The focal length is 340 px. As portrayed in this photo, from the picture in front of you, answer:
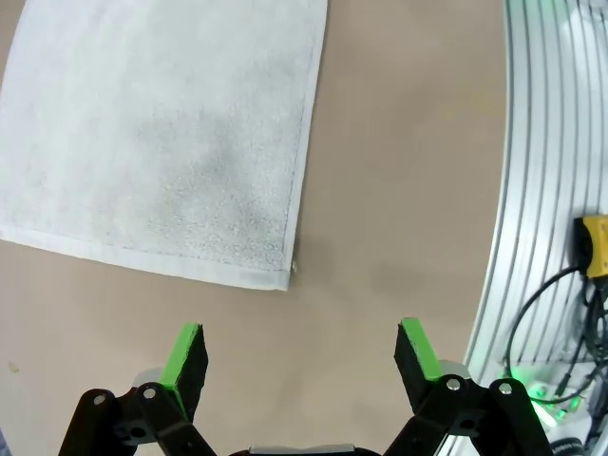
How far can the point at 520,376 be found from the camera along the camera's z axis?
394mm

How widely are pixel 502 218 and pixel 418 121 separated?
222 millimetres

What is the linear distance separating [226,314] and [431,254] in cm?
16.9

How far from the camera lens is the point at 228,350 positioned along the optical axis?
272 millimetres

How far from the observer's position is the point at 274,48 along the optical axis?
0.781 feet

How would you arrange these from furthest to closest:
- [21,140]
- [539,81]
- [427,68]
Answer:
[539,81] → [21,140] → [427,68]

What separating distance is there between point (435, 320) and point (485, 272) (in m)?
0.06

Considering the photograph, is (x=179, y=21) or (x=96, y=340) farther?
(x=96, y=340)

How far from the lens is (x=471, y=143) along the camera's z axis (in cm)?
24.0

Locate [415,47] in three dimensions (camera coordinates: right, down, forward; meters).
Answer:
(0.087, -0.145, 0.232)

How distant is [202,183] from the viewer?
0.835ft

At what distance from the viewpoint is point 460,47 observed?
23.0 cm

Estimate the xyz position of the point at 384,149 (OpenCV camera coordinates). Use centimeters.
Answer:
(6.0, -6.2, 24.5)

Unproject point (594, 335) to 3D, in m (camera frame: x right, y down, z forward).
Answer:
(0.435, 0.153, 0.366)

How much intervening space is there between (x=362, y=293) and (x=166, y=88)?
224 millimetres

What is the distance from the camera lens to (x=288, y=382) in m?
0.27

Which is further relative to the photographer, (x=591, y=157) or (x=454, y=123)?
(x=591, y=157)

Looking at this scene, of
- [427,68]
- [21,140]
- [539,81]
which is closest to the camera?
[427,68]

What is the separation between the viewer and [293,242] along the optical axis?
25.7cm

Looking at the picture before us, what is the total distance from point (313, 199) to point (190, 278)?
0.12 m

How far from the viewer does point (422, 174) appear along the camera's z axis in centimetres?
24.5

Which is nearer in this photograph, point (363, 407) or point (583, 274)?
point (363, 407)

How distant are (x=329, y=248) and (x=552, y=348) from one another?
41.0 cm
